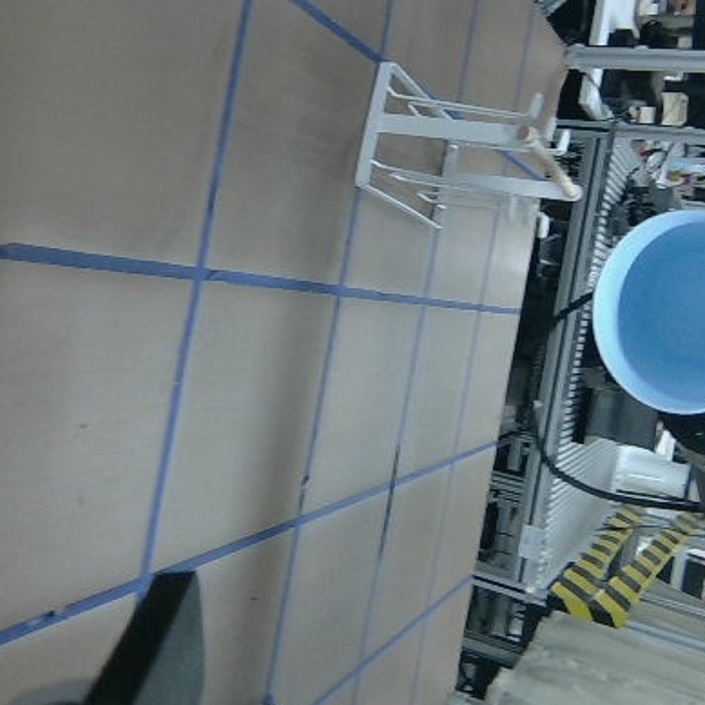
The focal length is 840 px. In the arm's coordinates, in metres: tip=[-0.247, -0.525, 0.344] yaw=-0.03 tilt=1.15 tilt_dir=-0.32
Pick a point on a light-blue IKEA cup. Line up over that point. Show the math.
Light-blue IKEA cup: pixel (687, 298)
Going straight down, the gripper lands: left of the picture
Offset right in the picture ≈ 0.301 m
Offset up in the picture ≈ -0.056 m
Picture right, in the arm's axes = (cos(yaw), sin(yaw)) = (cos(-0.03), sin(-0.03)) = (1.000, -0.030)
Picture up, in the arm's axes = (-sin(yaw), cos(yaw)) = (0.030, 1.000)
Move = offset right · picture right + offset up · picture up = 0.301 · (1.000, -0.030) + (-0.056) · (0.030, 1.000) = (0.299, -0.065) m
Goal = tip + move = (-0.247, -0.525) + (0.299, -0.065) = (0.052, -0.590) m
Distance to move = √(0.299² + (-0.065)²) = 0.306 m
Lined up to begin with (within 0.02 m)? 0.306 ≥ 0.02, so no
